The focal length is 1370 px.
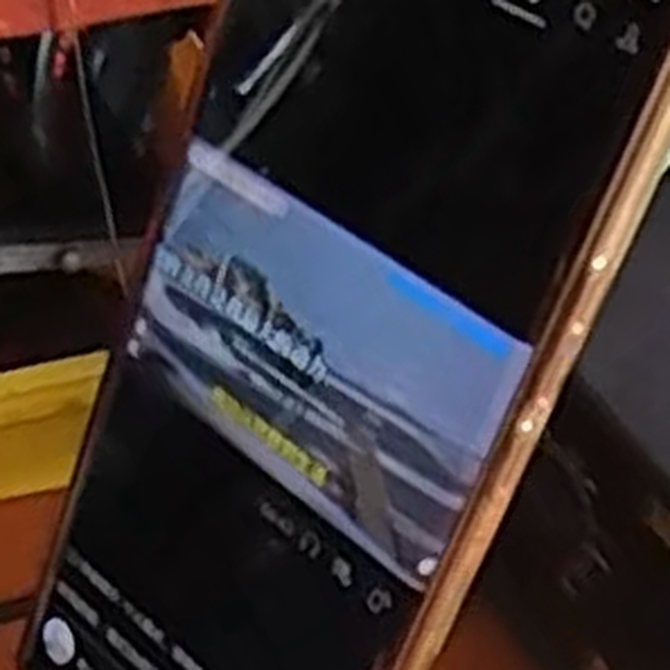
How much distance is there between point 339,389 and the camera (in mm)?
201

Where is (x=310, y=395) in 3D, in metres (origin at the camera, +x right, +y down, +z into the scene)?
(-0.004, 0.009, 0.205)

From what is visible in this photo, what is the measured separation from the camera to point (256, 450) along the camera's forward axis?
21.3 cm

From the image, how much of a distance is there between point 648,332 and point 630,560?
0.05 m

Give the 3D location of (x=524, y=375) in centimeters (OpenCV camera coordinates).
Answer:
(2.5, 0.6, 18.2)

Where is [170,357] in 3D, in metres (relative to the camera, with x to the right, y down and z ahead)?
(-0.027, 0.004, 0.225)

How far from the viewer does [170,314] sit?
0.22 meters

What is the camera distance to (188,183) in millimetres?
217

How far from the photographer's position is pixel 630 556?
26.8 centimetres

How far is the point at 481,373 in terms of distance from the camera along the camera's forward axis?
185 mm

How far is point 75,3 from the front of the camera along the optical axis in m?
0.29

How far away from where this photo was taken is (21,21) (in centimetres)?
29.3

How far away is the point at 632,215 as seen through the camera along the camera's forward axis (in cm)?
17.5
